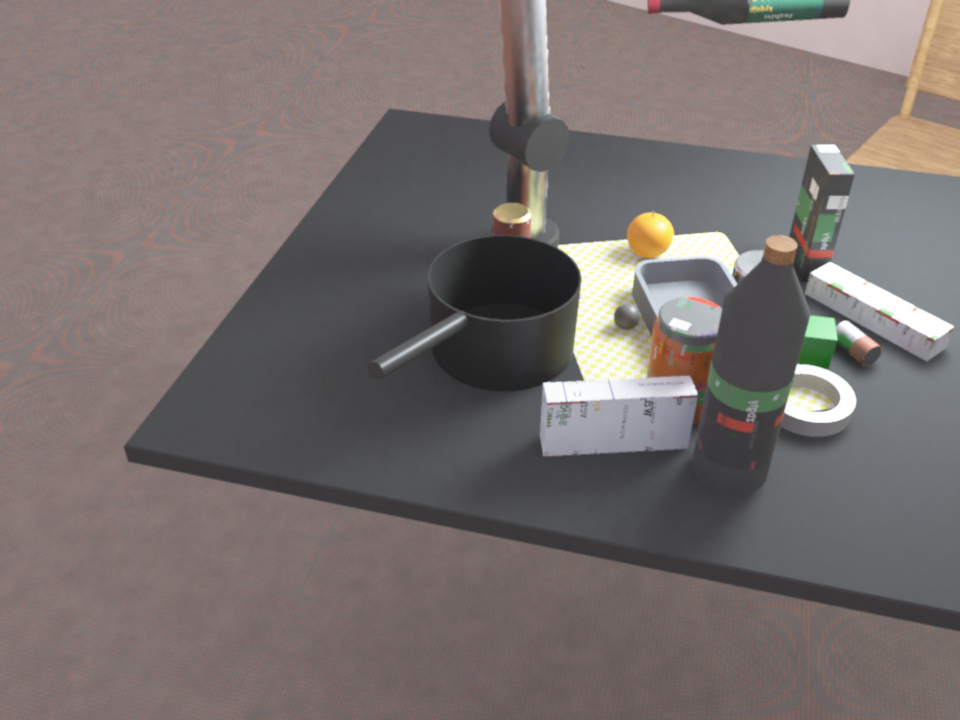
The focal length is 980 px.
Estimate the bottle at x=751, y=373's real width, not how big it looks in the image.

0.08 m

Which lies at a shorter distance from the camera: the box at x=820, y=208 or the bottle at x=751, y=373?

The bottle

